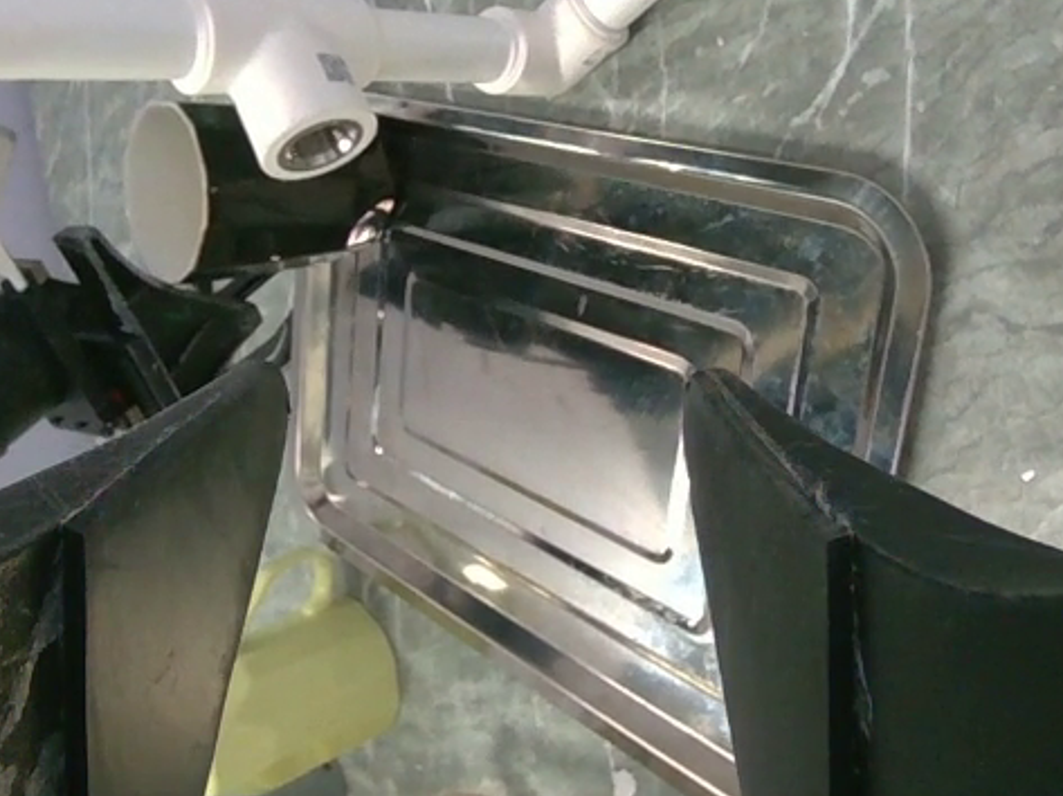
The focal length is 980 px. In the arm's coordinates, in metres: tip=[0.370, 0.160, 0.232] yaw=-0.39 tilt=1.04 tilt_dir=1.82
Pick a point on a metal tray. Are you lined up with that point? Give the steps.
Metal tray: pixel (598, 261)
Spot straight below the gripper: (1012, 273)
Offset right in the image ≈ -0.163 m
Offset up in the image ≈ -0.008 m
Image right, in the arm's axes = (cos(yaw), sin(yaw)) = (cos(-0.39), sin(-0.39)) = (0.925, -0.380)
Image up, in the arm's axes = (-sin(yaw), cos(yaw)) = (0.380, 0.925)
Move = offset right · image right + offset up · image up = -0.163 · (0.925, -0.380) + (-0.008) · (0.380, 0.925) = (-0.154, 0.055) m
Target = tip + move = (0.370, 0.160) + (-0.154, 0.055) = (0.216, 0.215) m
Distance to move = √((-0.154)² + 0.055²) = 0.164 m
Lined up (within 0.02 m)? 0.164 ≥ 0.02, so no
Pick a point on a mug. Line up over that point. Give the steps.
Mug: pixel (315, 671)
Spot straight below the gripper: (1012, 273)
Offset right in the image ≈ -0.321 m
Offset up in the image ≈ -0.234 m
Image right, in the arm's axes = (cos(yaw), sin(yaw)) = (cos(-0.39), sin(-0.39)) = (0.925, -0.380)
Image up, in the arm's axes = (-sin(yaw), cos(yaw)) = (0.380, 0.925)
Move = offset right · image right + offset up · image up = -0.321 · (0.925, -0.380) + (-0.234) · (0.380, 0.925) = (-0.386, -0.094) m
Target = tip + move = (0.370, 0.160) + (-0.386, -0.094) = (-0.016, 0.066) m
Distance to move = √((-0.386)² + (-0.094)²) = 0.397 m
Lined up to begin with (within 0.02 m)? 0.397 ≥ 0.02, so no
